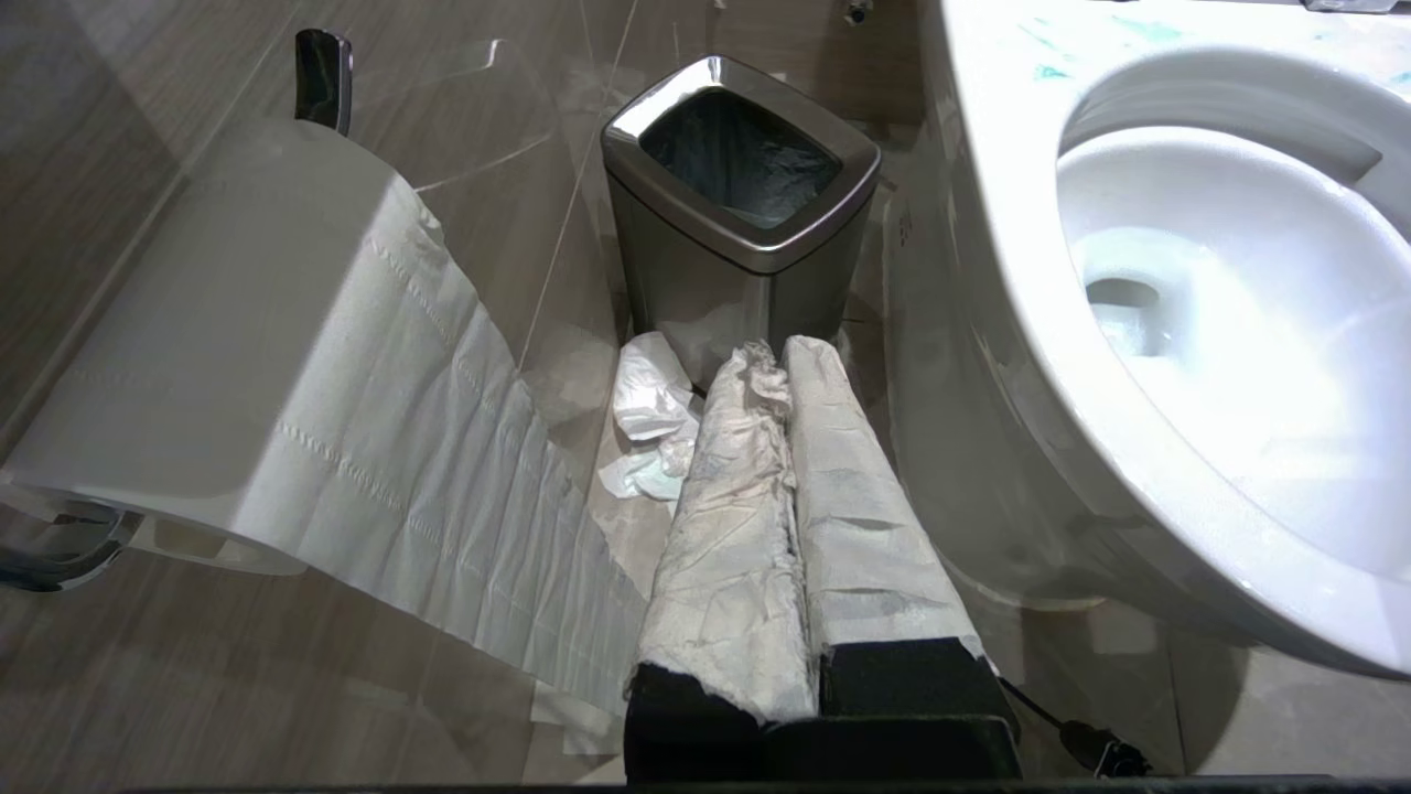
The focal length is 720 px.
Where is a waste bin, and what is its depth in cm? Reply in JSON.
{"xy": [739, 221], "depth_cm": 59.7}
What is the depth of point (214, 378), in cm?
15.2
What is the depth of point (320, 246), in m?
0.173
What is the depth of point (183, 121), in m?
0.227
